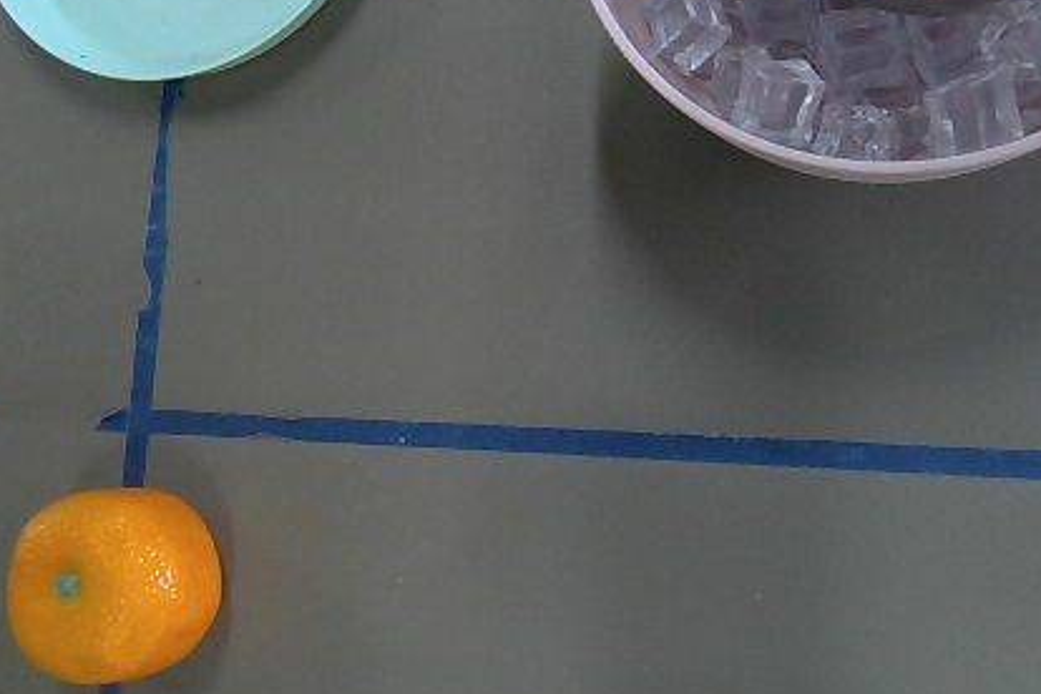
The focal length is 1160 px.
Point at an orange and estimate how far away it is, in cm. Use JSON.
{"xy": [116, 567], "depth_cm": 41.1}
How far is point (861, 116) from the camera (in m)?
0.371
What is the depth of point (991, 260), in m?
0.410
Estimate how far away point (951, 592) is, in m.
0.401
